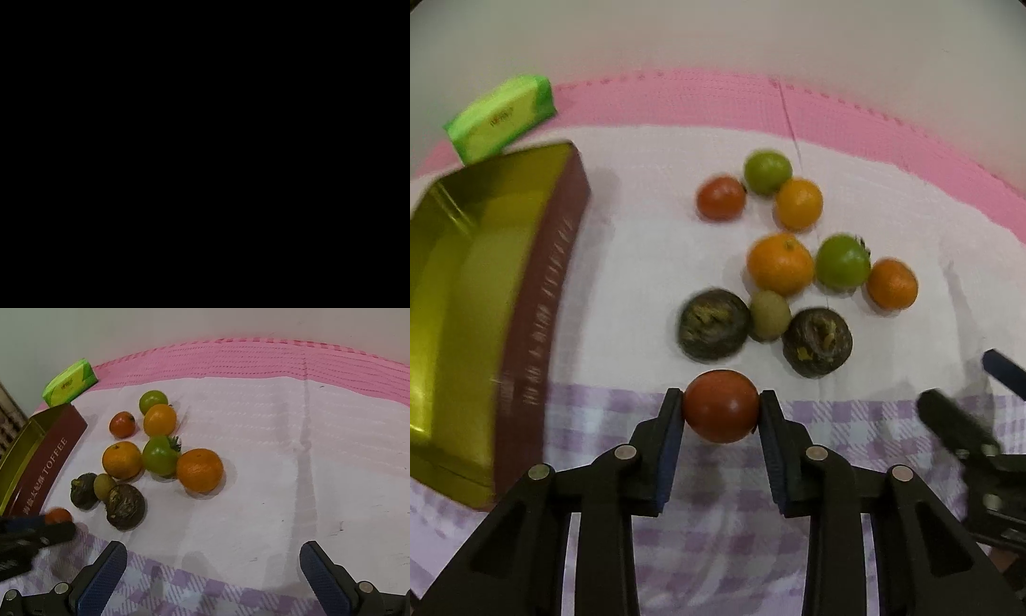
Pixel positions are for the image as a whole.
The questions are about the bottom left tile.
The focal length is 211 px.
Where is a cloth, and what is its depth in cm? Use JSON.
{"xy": [317, 472], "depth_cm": 16.2}
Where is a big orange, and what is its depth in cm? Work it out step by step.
Location: (200, 470)
Endpoints: (175, 469), (224, 472)
Size in the image = √((224 − 175)² + (472 − 469)²) = 49 px
Actual size ≈ 3.8 cm
Distance = focal length × actual size / size in the image = 211 × 3.8 / 49 = 16.4 cm
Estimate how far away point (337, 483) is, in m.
0.15
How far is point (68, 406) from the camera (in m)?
0.24
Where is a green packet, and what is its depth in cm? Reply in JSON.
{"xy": [69, 385], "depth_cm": 35.2}
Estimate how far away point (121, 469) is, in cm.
18.1
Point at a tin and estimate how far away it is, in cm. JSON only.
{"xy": [44, 468], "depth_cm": 21.6}
